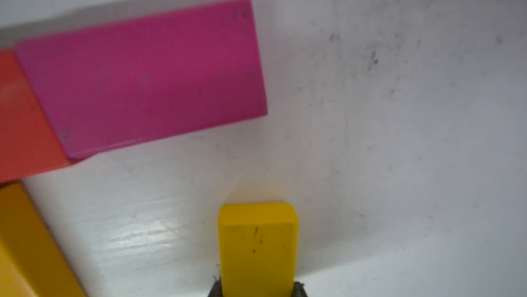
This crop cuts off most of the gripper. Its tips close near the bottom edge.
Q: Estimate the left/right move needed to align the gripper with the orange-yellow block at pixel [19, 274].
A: Left by 7.8 cm
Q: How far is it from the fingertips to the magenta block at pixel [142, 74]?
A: 9.1 cm
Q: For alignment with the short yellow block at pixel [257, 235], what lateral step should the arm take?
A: Right by 0.1 cm
